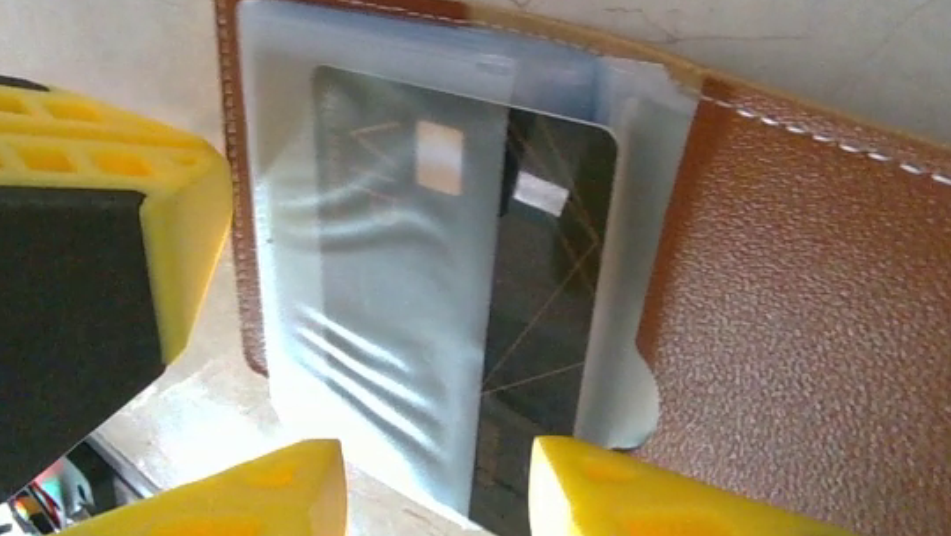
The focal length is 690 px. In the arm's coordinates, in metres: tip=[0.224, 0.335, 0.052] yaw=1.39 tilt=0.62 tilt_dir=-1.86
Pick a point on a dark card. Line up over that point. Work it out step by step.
Dark card: at (548, 263)
Going straight down, the gripper lands at: (544, 358)
Offset right in the image ≈ 0.000 m
Offset up in the image ≈ 0.017 m
Image right, in the arm's axes = (cos(yaw), sin(yaw)) = (cos(1.39), sin(1.39)) = (0.180, 0.984)
Image up, in the arm's axes = (-sin(yaw), cos(yaw)) = (-0.984, 0.180)
Move = offset right · image right + offset up · image up = 0.000 · (0.180, 0.984) + 0.017 · (-0.984, 0.180) = (-0.017, 0.003) m
New position = tip + move = (0.224, 0.335) + (-0.017, 0.003) = (0.207, 0.338) m
Distance to move = √((-0.017)² + 0.003²) = 0.017 m
Lined up to begin with (within 0.02 m)? 0.017 < 0.02, so yes
